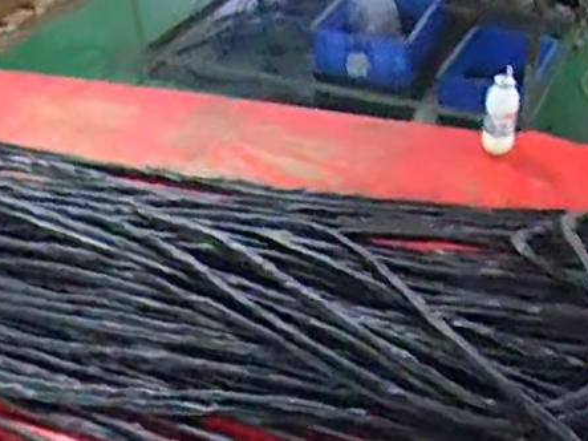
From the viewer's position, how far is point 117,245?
3.954 ft

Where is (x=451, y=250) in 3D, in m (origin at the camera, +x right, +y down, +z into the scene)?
(0.237, 0.045, 1.225)

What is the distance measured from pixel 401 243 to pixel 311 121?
42.5cm

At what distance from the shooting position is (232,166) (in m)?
1.51

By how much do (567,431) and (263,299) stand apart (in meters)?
0.42

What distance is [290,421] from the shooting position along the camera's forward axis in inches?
39.55

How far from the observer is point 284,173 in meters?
1.50

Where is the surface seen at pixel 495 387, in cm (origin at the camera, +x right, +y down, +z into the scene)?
(23.3, 19.3, 94.4)

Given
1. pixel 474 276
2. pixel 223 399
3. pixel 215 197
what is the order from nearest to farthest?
pixel 223 399 < pixel 474 276 < pixel 215 197

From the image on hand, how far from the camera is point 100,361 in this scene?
108.8cm

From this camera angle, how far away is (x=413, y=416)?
968 mm

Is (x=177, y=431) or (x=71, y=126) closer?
(x=177, y=431)

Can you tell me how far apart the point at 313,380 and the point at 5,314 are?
1.481 feet

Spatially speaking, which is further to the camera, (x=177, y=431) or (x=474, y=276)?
(x=474, y=276)

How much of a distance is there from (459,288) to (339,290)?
0.573 feet

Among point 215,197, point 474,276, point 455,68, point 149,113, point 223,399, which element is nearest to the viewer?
point 223,399

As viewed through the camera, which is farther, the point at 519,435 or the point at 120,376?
the point at 120,376

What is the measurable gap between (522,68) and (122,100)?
155.7 cm

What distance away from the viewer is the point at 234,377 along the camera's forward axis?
1.05 meters

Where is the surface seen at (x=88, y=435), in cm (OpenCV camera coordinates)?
(-24.9, 25.9, 100.1)

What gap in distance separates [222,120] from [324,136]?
0.790 feet

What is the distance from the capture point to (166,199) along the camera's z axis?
4.412ft

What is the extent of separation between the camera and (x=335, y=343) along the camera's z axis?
1.04 m
